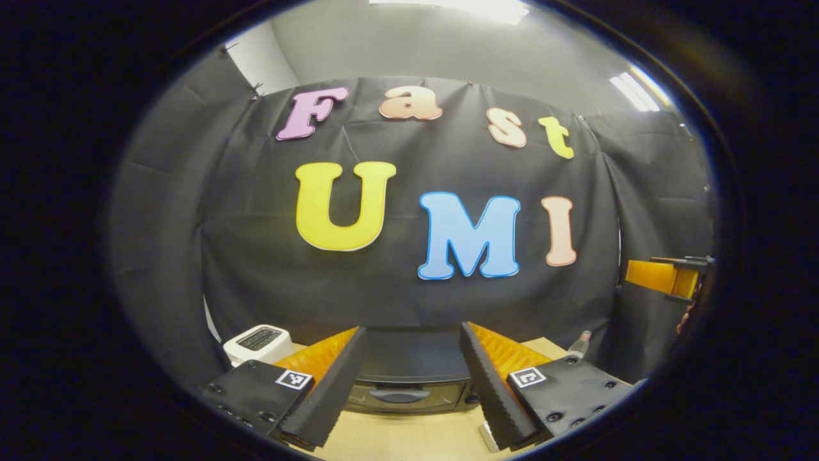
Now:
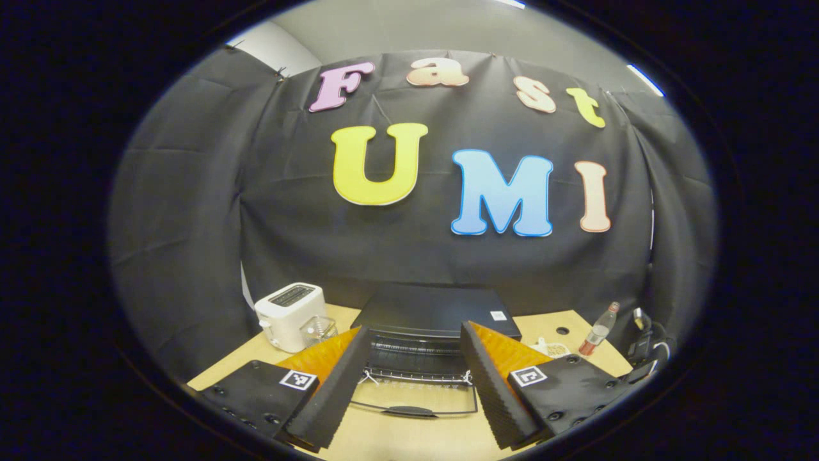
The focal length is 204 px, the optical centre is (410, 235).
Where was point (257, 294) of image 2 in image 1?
[224, 335]
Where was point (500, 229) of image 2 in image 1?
[467, 272]
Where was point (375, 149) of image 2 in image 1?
[341, 190]
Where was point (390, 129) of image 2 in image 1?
[357, 168]
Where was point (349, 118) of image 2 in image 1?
[315, 151]
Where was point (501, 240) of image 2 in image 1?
[469, 282]
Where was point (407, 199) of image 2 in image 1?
[372, 245]
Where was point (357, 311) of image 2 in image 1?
hidden
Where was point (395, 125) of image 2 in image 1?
[363, 164]
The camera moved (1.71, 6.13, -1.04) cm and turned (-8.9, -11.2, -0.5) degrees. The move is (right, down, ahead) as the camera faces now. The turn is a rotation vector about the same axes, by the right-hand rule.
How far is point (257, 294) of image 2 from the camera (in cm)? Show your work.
Same point in image 1: (224, 335)
Lens distortion: too large to triangulate
Depth: about 80.2 cm
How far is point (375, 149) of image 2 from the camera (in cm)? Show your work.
Same point in image 1: (341, 190)
Lens distortion: too large to triangulate
Depth: about 64.4 cm
